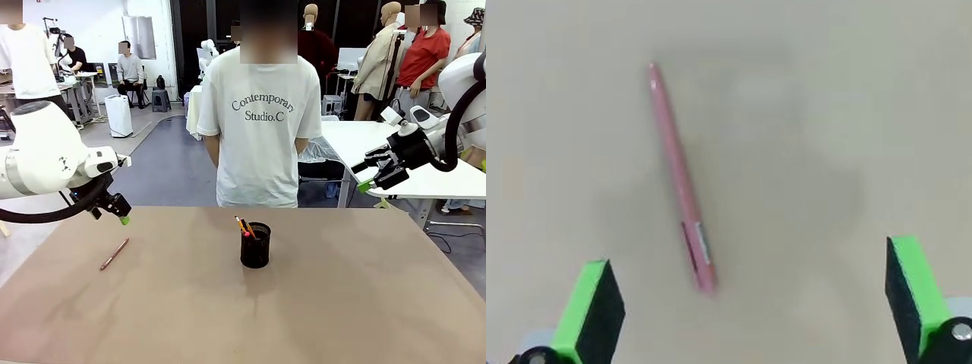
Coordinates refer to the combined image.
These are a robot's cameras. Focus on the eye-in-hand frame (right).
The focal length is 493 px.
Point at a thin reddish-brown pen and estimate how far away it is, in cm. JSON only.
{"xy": [680, 181], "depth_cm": 29.2}
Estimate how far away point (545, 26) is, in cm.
29.7
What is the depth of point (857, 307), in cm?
29.6
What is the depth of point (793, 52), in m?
0.293
